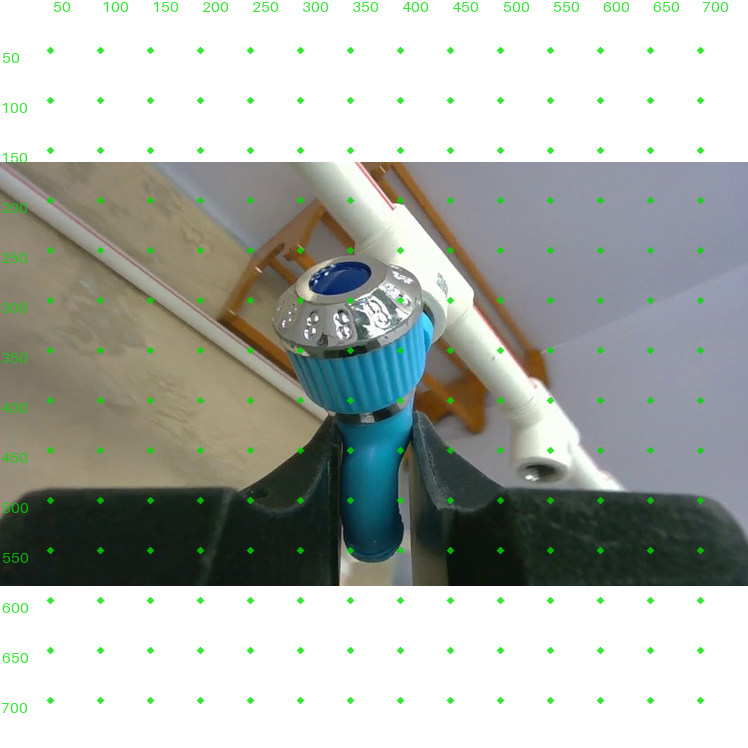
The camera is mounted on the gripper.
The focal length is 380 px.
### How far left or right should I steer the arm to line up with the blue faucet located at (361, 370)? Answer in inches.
0.1 in to the left

